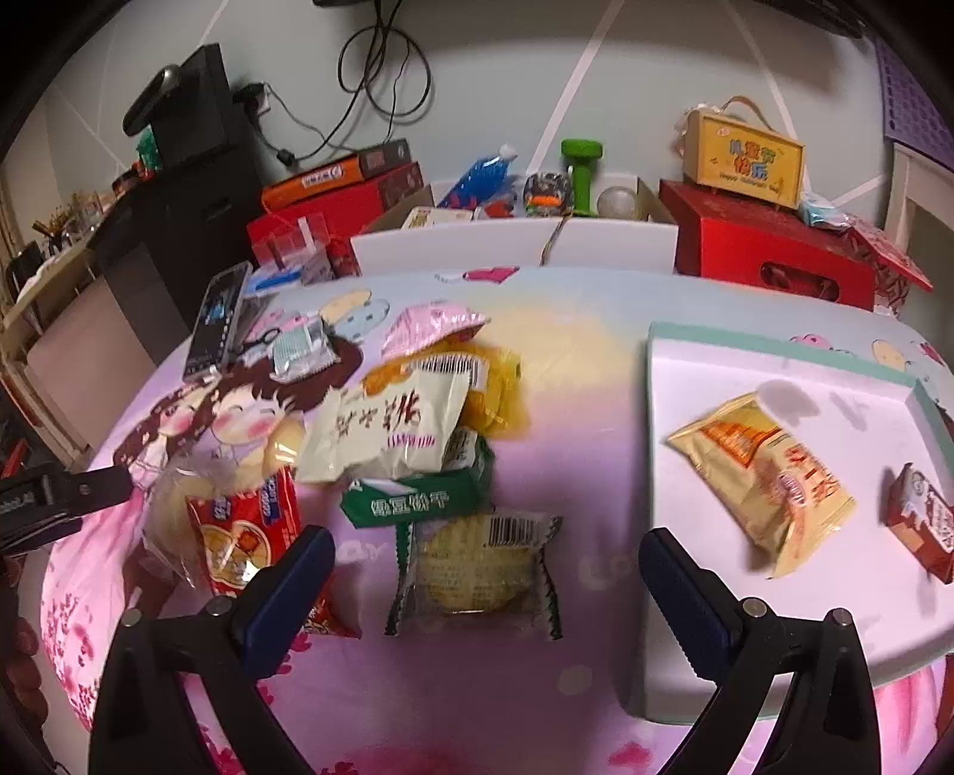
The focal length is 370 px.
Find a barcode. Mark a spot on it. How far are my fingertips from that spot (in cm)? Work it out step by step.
Where the fingertips would meet: at (486, 521), depth ≈ 12.9 cm
Barcode: at (508, 531), depth ≈ 15.5 cm
Forward = object depth - fingertip depth = 15.5 - 12.9 = 2.6 cm
Right of the fingertips ≈ 1.0 cm
Down from the fingertips ≈ 1.2 cm
Straight-line distance = √(forward² + right² + down²) = √(2.6² + 1.0² + 1.2²) = 3.0 cm
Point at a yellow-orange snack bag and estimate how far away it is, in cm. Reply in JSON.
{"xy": [786, 501], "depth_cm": 11.5}
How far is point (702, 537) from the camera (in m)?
0.15
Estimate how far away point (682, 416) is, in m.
0.20
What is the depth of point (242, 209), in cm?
53.6
